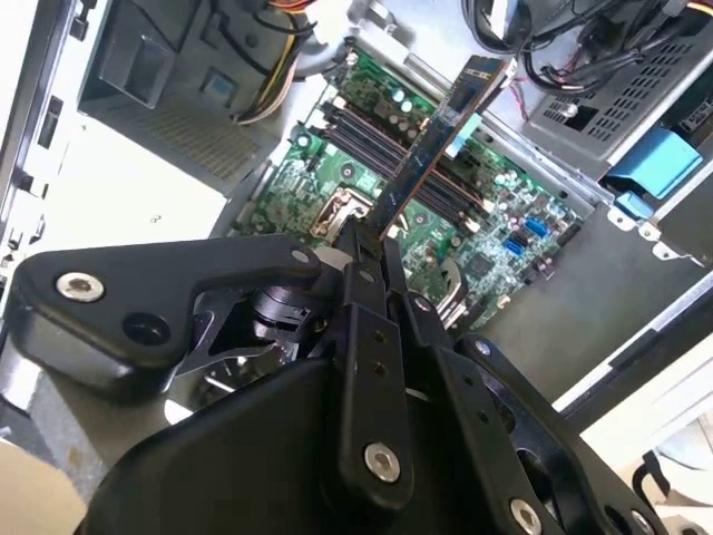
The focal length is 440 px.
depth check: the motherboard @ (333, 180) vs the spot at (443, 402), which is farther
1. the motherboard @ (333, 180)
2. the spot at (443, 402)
1.
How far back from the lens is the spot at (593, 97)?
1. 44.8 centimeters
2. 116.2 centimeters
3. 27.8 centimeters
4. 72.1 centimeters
3.
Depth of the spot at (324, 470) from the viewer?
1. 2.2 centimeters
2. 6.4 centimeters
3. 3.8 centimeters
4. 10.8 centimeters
2.
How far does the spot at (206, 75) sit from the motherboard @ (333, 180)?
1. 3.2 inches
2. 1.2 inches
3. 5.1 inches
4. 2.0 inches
3.
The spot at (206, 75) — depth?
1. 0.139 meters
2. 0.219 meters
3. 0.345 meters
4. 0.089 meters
3.
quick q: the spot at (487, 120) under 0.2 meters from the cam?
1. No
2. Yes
1.
